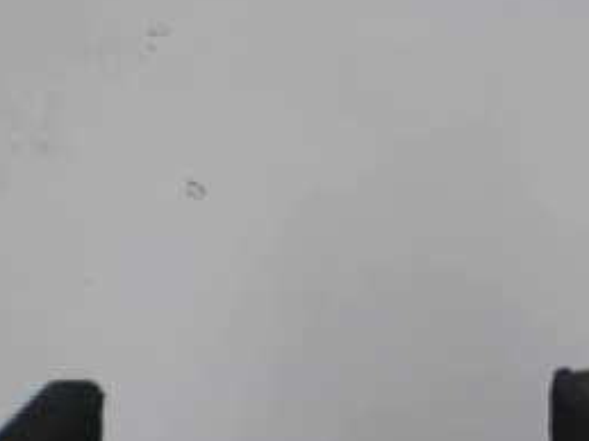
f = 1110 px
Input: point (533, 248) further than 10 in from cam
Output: yes
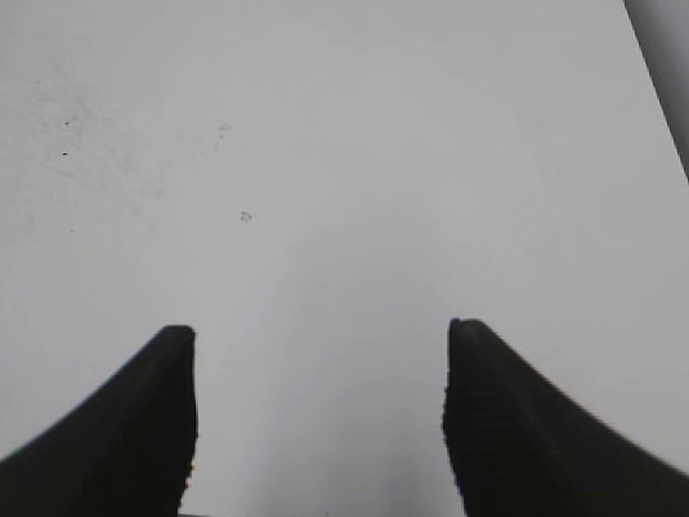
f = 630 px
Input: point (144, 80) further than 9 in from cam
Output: yes
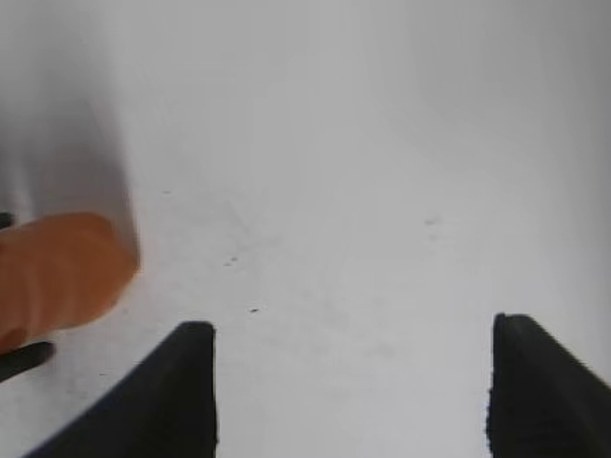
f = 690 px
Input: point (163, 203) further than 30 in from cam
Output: no
